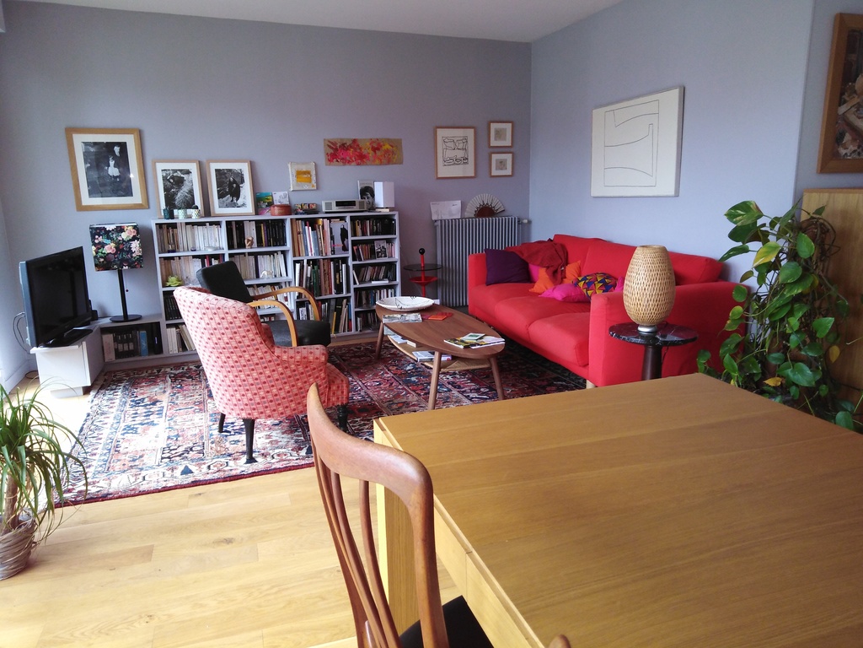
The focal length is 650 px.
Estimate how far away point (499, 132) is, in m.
5.792
